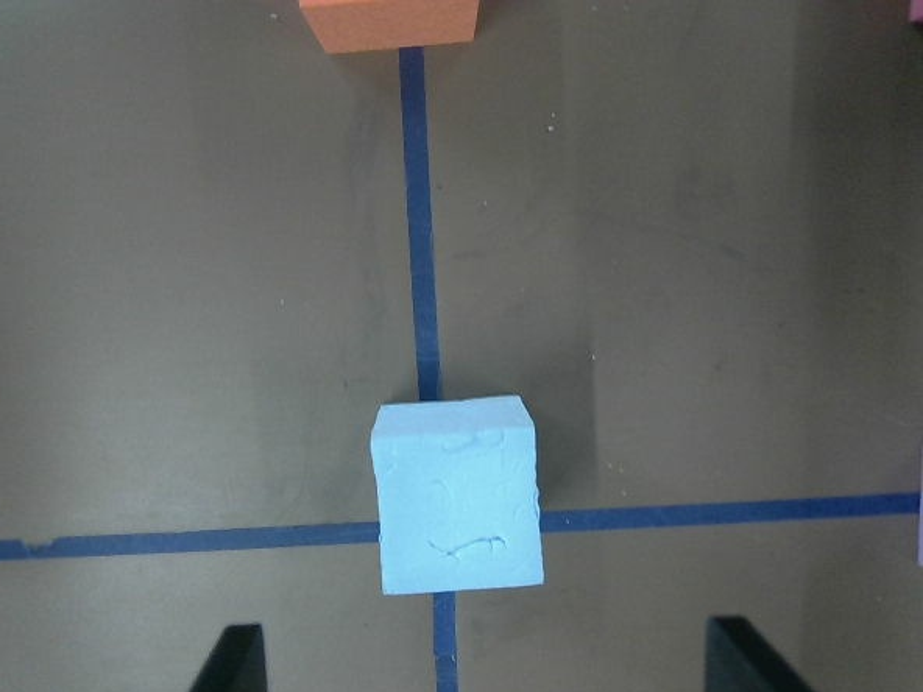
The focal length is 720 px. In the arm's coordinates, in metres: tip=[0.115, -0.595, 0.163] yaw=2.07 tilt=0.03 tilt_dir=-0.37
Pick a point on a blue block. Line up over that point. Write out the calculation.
Blue block: at (456, 493)
Going straight down, the gripper lands at: (468, 505)
Offset right in the image ≈ -0.004 m
Offset up in the image ≈ 0.005 m
Image right, in the arm's axes = (cos(yaw), sin(yaw)) = (cos(2.07), sin(2.07)) = (-0.479, 0.878)
Image up, in the arm's axes = (-sin(yaw), cos(yaw)) = (-0.878, -0.479)
Move = offset right × image right + offset up × image up = -0.004 × (-0.479, 0.878) + 0.005 × (-0.878, -0.479) = (-0.002, -0.006) m
Goal = tip + move = (0.115, -0.595) + (-0.002, -0.006) = (0.113, -0.601) m
Length of the move = √((-0.002)² + (-0.006)²) = 0.006 m
Lined up before the move (within 0.02 m)? 0.006 < 0.02, so yes
